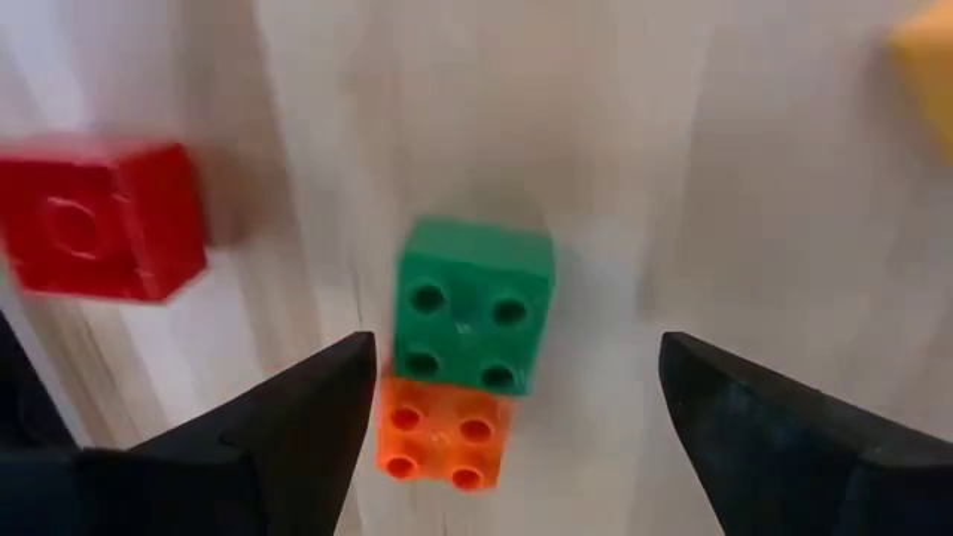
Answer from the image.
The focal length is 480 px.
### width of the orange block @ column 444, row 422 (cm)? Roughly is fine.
3 cm, roughly.

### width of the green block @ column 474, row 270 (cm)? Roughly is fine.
3 cm, roughly.

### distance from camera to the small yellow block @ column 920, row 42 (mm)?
The small yellow block @ column 920, row 42 sits about 81 mm away.

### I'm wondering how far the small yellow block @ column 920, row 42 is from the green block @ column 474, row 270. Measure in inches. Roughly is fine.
~3 in

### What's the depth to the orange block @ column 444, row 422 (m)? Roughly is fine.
0.11 m from the camera.

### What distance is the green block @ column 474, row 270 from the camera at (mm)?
93 mm from the camera.

